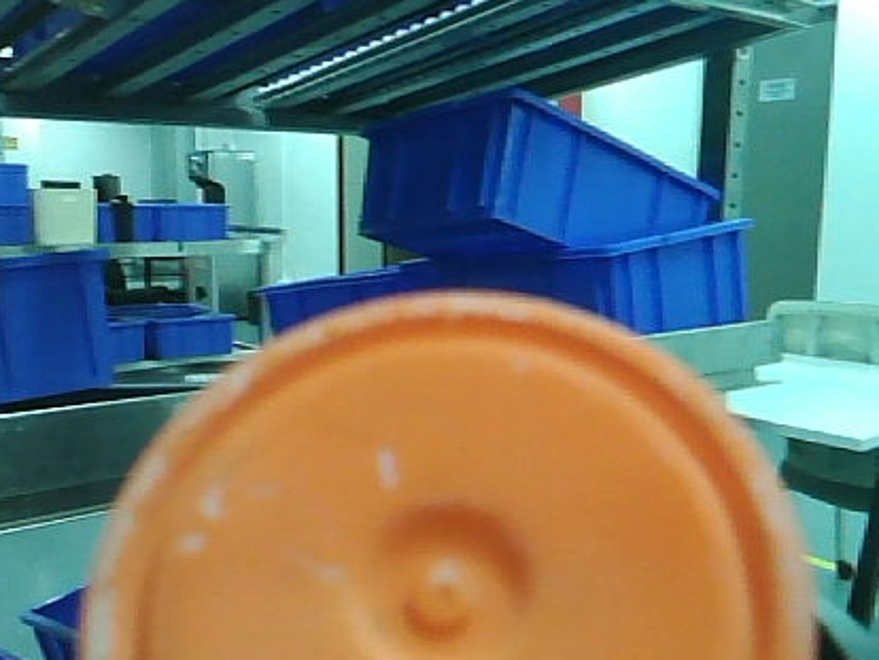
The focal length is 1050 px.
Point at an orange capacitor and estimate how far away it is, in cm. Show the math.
Location: (451, 633)
Opposite edges: (88, 603), (812, 603)
Span in pixels = 812 − 88 = 724 px
True span ≈ 5.3 cm
Distance from the camera = focal length × true span ÷ span in pixels = 1050 × 5.3 ÷ 724 = 7.7 cm
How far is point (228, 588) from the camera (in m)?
0.077
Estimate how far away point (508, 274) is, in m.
1.440
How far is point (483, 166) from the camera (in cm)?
134.9
